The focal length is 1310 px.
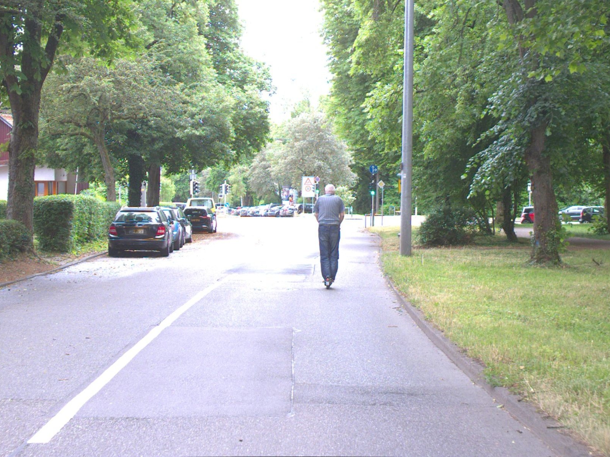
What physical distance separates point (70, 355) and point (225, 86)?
46.3 m

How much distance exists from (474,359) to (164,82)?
38.3 meters

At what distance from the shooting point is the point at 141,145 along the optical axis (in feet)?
187

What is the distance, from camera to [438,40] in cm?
4136

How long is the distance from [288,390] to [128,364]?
7.35 feet

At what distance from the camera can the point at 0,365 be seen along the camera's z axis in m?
12.4

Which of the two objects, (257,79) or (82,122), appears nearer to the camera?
(82,122)

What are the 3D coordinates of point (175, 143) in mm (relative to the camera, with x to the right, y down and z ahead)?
(-5662, -3667, 56856)

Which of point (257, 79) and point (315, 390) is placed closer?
point (315, 390)

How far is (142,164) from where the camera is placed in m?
59.2

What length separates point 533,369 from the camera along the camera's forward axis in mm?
11543

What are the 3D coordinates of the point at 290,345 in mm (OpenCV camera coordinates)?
(-157, 1286, 14444)

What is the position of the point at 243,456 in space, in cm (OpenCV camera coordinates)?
(-38, 140, 809)

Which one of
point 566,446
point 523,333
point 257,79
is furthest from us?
point 257,79

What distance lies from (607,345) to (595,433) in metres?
5.78

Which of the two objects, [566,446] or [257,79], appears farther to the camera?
[257,79]

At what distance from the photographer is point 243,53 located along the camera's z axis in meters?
66.9

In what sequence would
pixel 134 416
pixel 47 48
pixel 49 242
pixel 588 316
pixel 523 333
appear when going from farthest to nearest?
pixel 49 242
pixel 47 48
pixel 588 316
pixel 523 333
pixel 134 416

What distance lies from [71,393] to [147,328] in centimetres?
517

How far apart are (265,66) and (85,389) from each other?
5718cm

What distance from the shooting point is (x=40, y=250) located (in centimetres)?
3022

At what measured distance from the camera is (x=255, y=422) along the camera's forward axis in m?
9.34

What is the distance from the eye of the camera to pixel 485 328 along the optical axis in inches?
598
